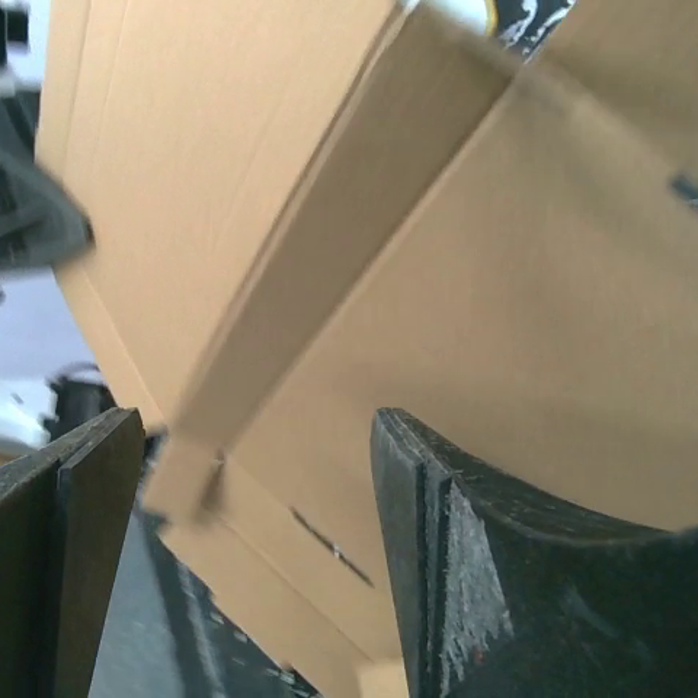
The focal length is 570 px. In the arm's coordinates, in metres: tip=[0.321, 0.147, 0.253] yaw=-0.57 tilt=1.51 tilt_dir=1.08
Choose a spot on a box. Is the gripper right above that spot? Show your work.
Box: at (247, 138)
Going straight down, the gripper lands at: (645, 557)
Gap right in the image ~ 0.023 m (as if seen from straight overhead; perspective puts the point's pixel left of the landing spot)
Gap up in the image ~ 0.075 m
Image right, in the arm's axes = (cos(yaw), sin(yaw)) = (cos(-0.57), sin(-0.57)) = (0.842, -0.540)
Image up, in the arm's axes = (-sin(yaw), cos(yaw)) = (0.540, 0.842)
Move = gap right * image right + gap up * image up = 0.023 * (0.842, -0.540) + 0.075 * (0.540, 0.842) = (0.060, 0.051) m
New position = tip + move = (0.321, 0.147) + (0.060, 0.051) = (0.381, 0.198) m
Distance to move = sqrt(0.060**2 + 0.051**2) = 0.079 m
Lined up (within 0.02 m)? 0.079 >= 0.02, so no
